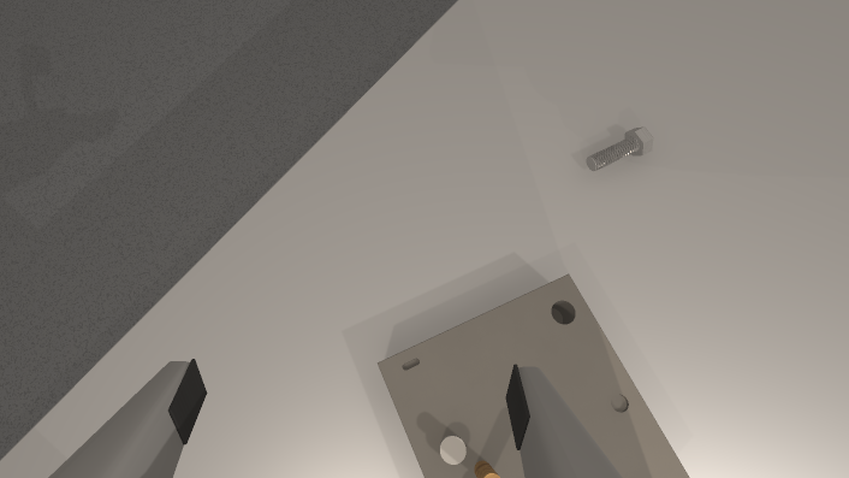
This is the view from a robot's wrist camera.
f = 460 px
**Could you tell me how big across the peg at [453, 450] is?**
2 centimeters

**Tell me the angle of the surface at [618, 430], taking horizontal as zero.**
0°

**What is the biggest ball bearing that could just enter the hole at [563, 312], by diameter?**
2 centimeters

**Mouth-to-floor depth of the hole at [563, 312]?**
4 centimeters

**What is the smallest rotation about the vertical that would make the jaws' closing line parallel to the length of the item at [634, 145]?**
26°

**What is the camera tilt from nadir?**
18°

